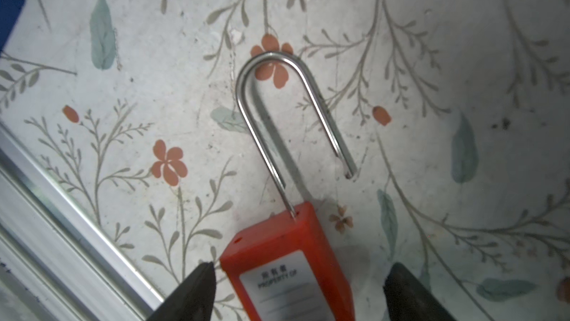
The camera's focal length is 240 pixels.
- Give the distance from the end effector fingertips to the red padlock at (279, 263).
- Looks like 13 mm.
